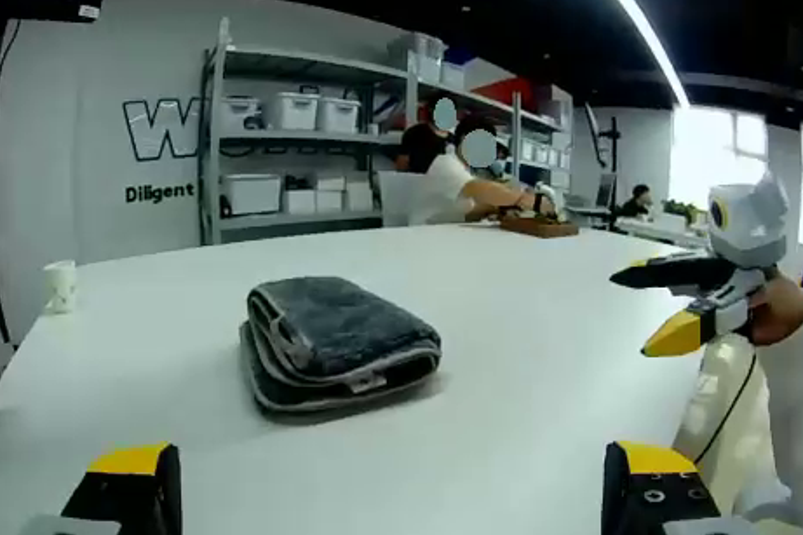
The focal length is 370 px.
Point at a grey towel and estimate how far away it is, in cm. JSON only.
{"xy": [328, 344], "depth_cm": 32.2}
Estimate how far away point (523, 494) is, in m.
0.213
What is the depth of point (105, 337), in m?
0.412
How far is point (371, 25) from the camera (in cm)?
295.6
